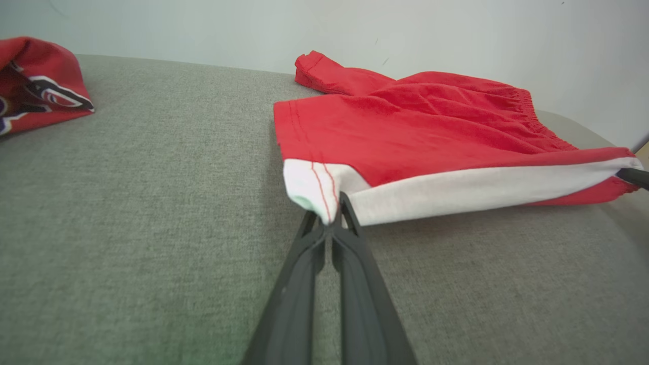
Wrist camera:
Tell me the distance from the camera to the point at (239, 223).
Roughly 13.1 centimetres.
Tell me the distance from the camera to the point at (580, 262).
Roughly 16.2 centimetres.
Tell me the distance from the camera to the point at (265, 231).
Roughly 13.1 centimetres.
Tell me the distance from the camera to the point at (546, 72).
Roughly 60.6 centimetres.
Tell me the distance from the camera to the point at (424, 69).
Roughly 54.0 centimetres.
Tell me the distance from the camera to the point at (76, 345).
Roughly 8.4 centimetres.
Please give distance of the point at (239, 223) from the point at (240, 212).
Straight line: 0.7 centimetres.
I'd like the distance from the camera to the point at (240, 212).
13.5 centimetres from the camera.
